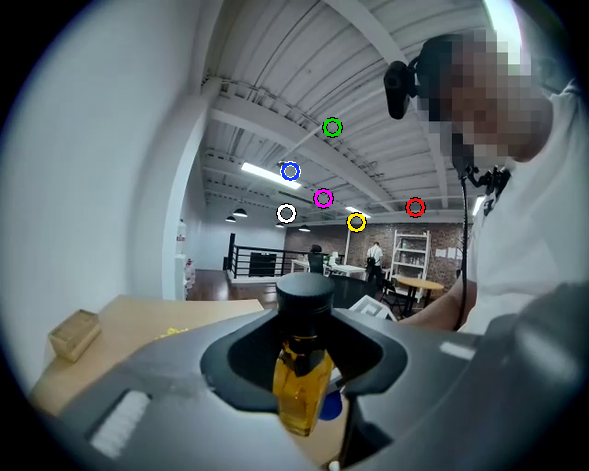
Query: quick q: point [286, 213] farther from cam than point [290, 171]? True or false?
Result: True.
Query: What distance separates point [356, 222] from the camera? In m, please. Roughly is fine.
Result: Approximately 5.3m.
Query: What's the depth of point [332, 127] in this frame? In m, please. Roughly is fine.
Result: Approximately 1.7m.
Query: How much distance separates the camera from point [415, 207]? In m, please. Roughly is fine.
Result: Approximately 3.6m.
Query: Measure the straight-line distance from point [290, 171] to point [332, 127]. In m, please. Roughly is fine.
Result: Approximately 1.6m.
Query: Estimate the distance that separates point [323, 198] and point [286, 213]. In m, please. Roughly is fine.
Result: Approximately 1.6m.
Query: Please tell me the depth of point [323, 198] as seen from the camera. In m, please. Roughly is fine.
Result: Approximately 4.6m.
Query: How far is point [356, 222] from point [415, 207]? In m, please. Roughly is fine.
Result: Approximately 2.2m.
